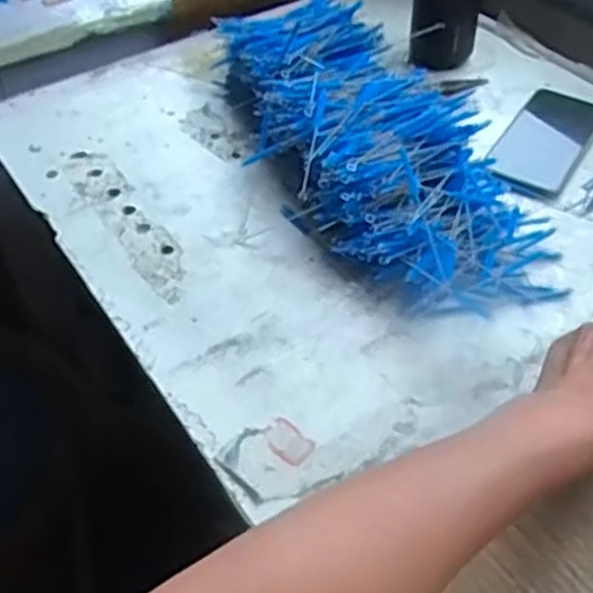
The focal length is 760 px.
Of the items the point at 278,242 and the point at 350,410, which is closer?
the point at 350,410

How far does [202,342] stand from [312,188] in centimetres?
16.5

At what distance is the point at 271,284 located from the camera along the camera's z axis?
64.6 centimetres

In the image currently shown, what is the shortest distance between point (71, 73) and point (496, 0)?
600 mm

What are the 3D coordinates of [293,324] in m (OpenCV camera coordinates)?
(-0.002, 0.022, 0.613)

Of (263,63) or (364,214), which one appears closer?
(364,214)

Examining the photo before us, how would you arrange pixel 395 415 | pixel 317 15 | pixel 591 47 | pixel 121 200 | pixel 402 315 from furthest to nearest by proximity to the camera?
1. pixel 591 47
2. pixel 317 15
3. pixel 121 200
4. pixel 402 315
5. pixel 395 415

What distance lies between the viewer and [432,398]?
56.5 centimetres

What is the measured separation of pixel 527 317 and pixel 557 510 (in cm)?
16.6

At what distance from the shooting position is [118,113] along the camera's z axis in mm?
828

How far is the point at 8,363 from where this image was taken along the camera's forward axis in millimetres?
1065

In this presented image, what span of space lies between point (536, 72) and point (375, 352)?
466mm

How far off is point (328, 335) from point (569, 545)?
22.5 cm

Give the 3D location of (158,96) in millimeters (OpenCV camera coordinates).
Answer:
(-159, -229, 862)

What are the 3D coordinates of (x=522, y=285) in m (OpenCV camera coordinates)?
(0.185, -0.009, 0.625)

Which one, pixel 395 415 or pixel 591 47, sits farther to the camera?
pixel 591 47

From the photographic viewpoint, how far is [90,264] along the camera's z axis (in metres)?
0.665

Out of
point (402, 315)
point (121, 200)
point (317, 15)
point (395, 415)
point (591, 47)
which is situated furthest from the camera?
point (591, 47)

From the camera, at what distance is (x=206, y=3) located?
0.974 metres

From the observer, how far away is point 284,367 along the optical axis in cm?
58.3

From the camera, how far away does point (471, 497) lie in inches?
13.76

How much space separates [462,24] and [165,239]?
42.7 centimetres

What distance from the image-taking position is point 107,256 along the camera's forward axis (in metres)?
0.671
